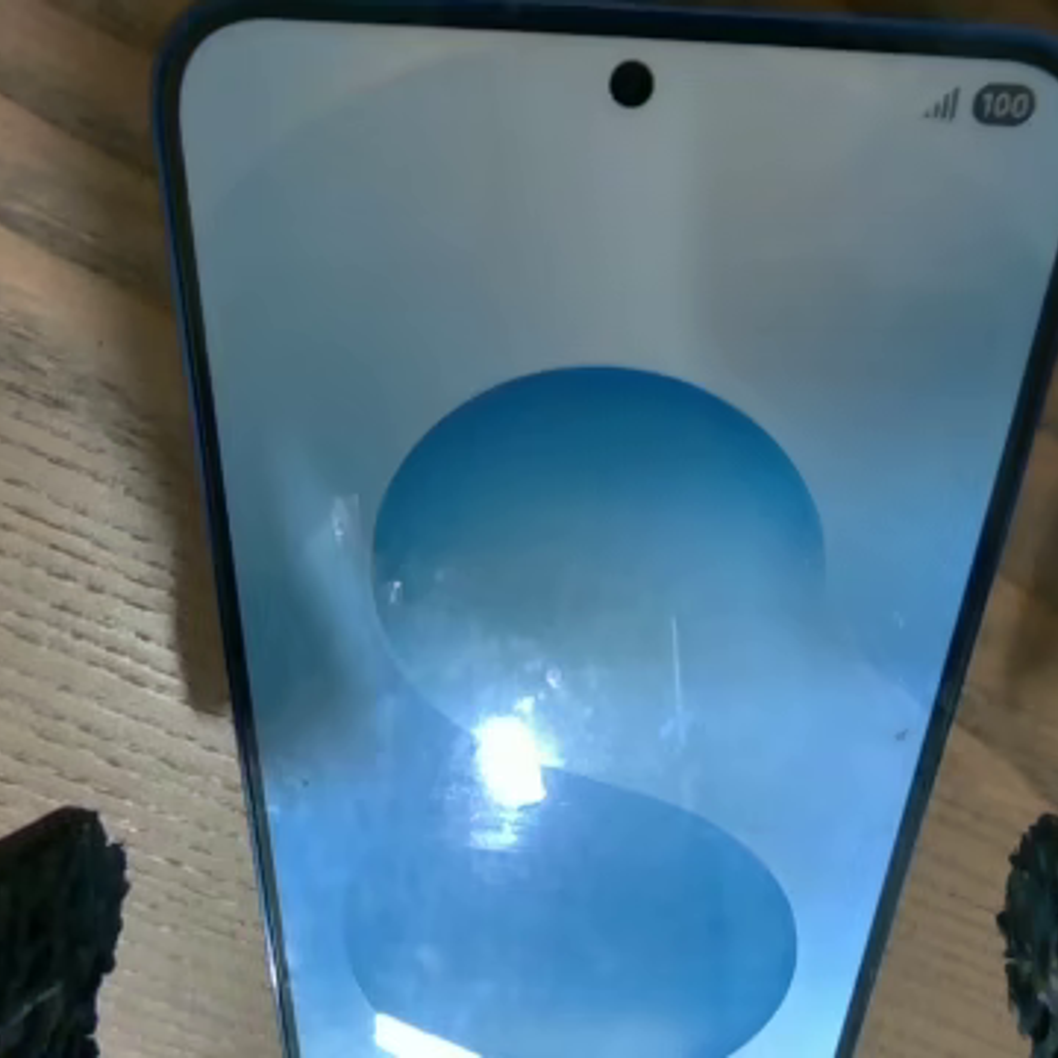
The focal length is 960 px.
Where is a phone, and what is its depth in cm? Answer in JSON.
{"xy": [627, 263], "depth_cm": 8.0}
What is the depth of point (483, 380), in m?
0.085
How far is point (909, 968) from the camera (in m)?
0.130
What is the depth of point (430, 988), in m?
0.120
